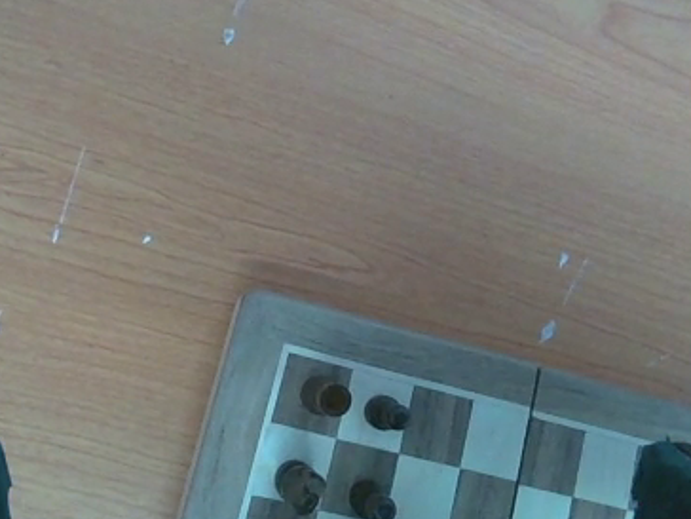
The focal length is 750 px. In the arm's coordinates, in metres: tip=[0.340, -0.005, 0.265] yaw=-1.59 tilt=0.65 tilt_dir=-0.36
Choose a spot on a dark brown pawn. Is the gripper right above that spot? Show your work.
Dark brown pawn: pixel (373, 502)
Where the gripper would land: (188, 389)
Error right in the picture ≈ 0.071 m
Error up in the picture ≈ -0.043 m
Picture right, in the arm's axes = (cos(yaw), sin(yaw)) = (cos(-1.59), sin(-1.59)) = (-0.019, -1.000)
Picture up, in the arm's axes = (-sin(yaw), cos(yaw)) = (1.000, -0.019)
Move = error right * picture right + error up * picture up = 0.071 * (-0.019, -1.000) + (-0.043) * (1.000, -0.019) = (-0.044, -0.070) m
Target = tip + move = (0.340, -0.005) + (-0.044, -0.070) = (0.296, -0.075) m
Length of the move = sqrt((-0.044)^2 + (-0.070)^2) = 0.083 m
Lined up (within 0.02 m)? 0.083 >= 0.02, so no
